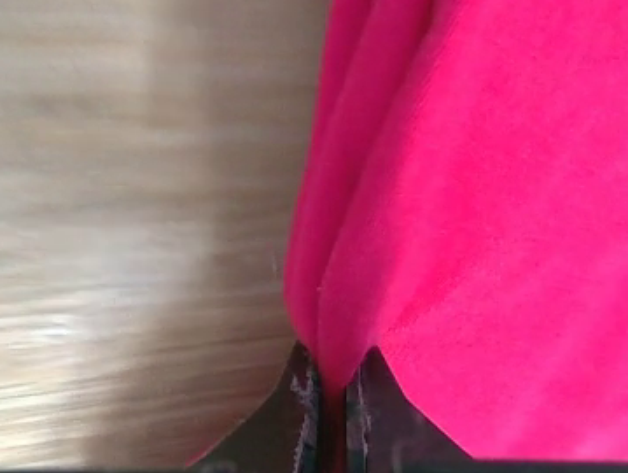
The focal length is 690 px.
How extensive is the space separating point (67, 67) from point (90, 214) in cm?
3.2

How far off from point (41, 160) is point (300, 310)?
6.2 cm

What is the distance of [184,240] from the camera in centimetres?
16.3

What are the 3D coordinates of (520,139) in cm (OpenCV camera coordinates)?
(5.2, -2.4, 17.0)

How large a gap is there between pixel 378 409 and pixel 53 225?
87 mm

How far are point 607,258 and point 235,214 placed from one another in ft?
0.374

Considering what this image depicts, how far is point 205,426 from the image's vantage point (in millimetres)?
195

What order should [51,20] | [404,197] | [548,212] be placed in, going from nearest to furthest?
[51,20] → [404,197] → [548,212]

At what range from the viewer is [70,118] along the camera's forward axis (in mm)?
142

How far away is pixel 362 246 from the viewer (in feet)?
0.502

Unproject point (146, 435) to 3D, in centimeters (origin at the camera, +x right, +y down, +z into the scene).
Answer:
(-4.6, 5.5, 19.0)

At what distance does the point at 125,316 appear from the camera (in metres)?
0.169

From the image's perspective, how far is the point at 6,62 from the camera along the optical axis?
0.133 meters

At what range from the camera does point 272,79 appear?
0.150 meters

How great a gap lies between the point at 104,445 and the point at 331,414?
0.303 feet

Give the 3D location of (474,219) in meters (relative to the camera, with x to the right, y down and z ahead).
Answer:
(0.041, -0.004, 0.175)

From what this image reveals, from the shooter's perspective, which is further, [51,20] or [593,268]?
[593,268]

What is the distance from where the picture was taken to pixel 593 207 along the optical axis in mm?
191

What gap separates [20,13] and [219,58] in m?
0.037

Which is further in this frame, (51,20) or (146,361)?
(146,361)

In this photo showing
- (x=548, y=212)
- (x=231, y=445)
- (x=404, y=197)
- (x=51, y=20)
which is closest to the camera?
(x=231, y=445)

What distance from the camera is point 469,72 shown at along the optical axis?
0.509 feet

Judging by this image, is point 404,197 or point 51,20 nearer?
point 51,20
